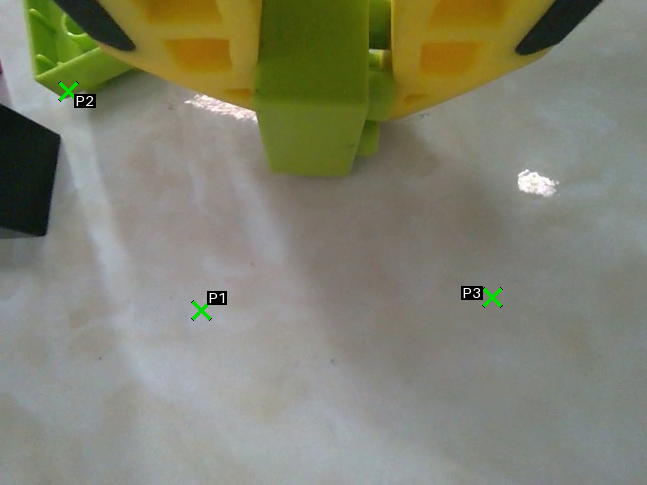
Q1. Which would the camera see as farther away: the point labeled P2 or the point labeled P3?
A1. point labeled P2

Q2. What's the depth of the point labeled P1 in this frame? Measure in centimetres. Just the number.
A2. 9.8

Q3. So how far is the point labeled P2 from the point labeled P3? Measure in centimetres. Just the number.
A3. 12.5

